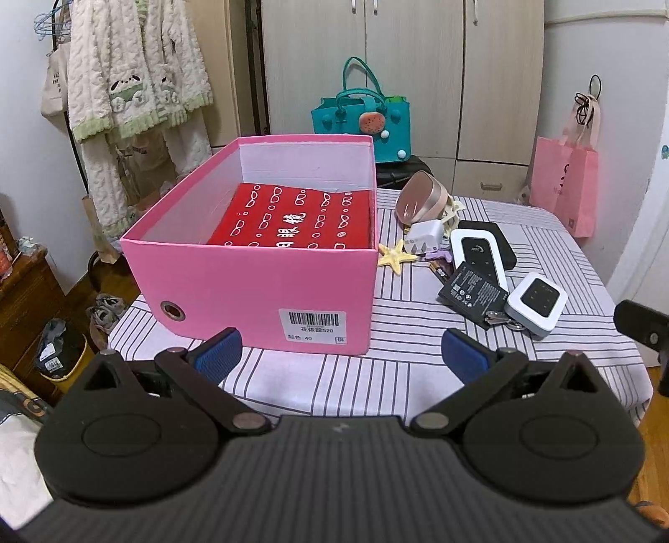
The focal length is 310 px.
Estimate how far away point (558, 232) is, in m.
0.43
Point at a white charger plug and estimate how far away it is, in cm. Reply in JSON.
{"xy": [425, 235], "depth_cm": 36.3}
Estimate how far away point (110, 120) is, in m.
0.67
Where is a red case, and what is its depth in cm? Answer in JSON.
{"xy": [293, 222], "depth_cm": 41.2}
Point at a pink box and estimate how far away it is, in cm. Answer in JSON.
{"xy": [251, 288], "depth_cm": 22.3}
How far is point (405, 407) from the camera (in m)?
0.22
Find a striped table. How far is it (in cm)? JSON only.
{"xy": [418, 376], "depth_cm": 24.2}
